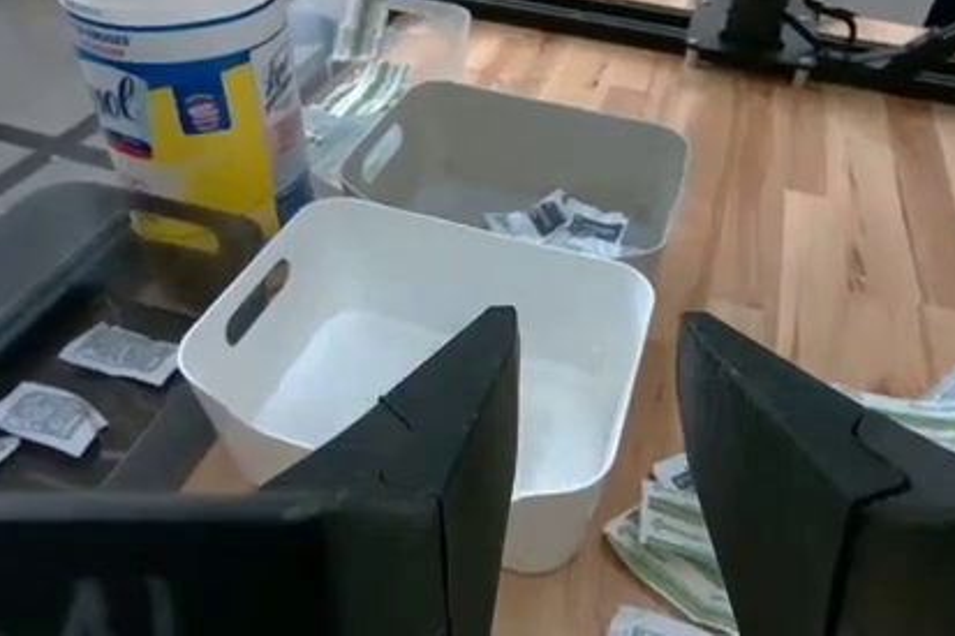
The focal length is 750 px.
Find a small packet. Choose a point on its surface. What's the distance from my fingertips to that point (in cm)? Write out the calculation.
Where the fingertips would meet: pixel (610, 357), depth ~ 11.0 cm
Small packet: pixel (40, 412), depth ~ 37.2 cm
Ahead = object depth - fingertip depth = 37.2 - 11.0 = 26.2 cm
Right of the fingertips ~ -26.1 cm
Down from the fingertips ~ 7.5 cm
Total distance = sqrt(ahead**2 + right**2 + down**2) = sqrt(26.2**2 + (-26.1)**2 + 7.5**2) = 37.7 cm
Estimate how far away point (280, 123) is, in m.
0.409
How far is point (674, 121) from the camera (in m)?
0.654
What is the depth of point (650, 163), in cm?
50.0
